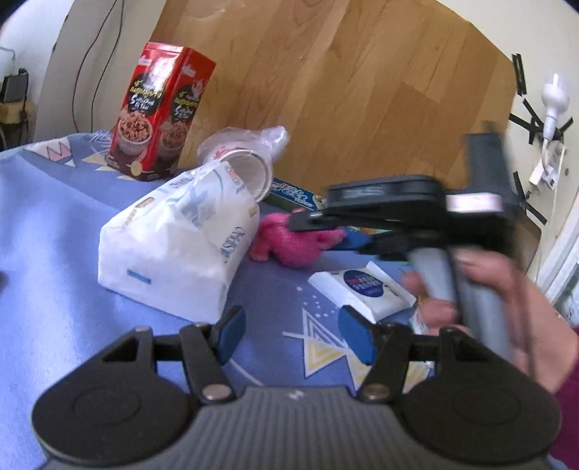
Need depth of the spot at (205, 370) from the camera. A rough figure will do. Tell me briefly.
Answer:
The spot at (205, 370) has a depth from the camera of 3 in.
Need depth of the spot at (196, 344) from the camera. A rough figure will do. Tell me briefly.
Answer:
The spot at (196, 344) has a depth from the camera of 3 in.
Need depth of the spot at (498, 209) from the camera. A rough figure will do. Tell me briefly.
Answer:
The spot at (498, 209) has a depth from the camera of 5 in.
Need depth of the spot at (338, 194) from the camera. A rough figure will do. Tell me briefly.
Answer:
The spot at (338, 194) has a depth from the camera of 6 in.
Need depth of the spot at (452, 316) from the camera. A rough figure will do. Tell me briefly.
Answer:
The spot at (452, 316) has a depth from the camera of 6 in.
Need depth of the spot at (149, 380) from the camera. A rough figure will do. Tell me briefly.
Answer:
The spot at (149, 380) has a depth from the camera of 2 in.
